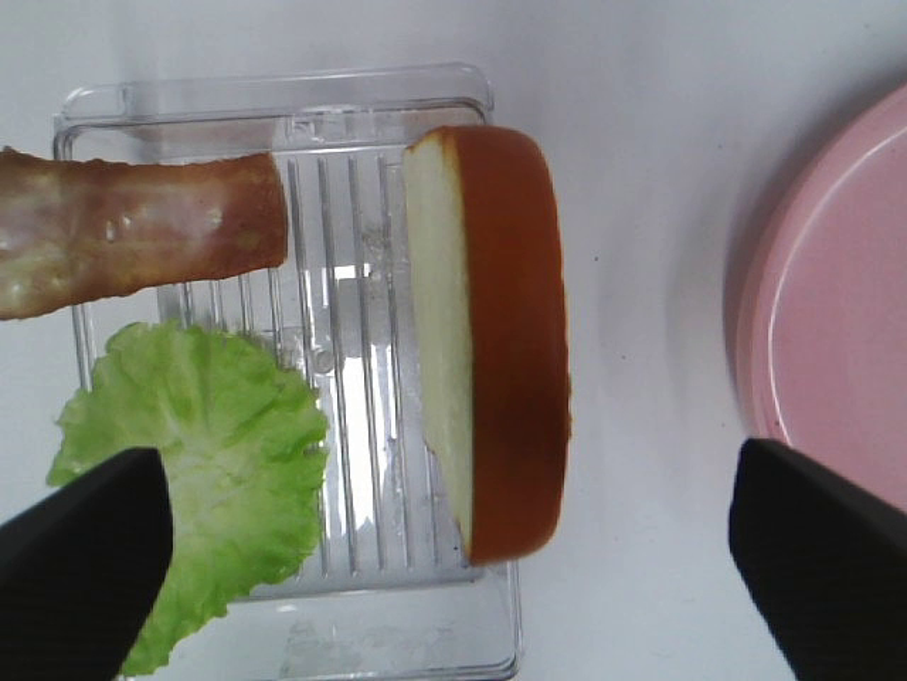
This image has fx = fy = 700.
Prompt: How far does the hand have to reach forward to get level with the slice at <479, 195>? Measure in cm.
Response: 3.1

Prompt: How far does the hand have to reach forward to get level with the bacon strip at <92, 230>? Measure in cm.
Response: 11.4

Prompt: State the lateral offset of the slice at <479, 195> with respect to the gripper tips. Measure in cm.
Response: 0.6 to the right

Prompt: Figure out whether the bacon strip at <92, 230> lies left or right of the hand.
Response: left

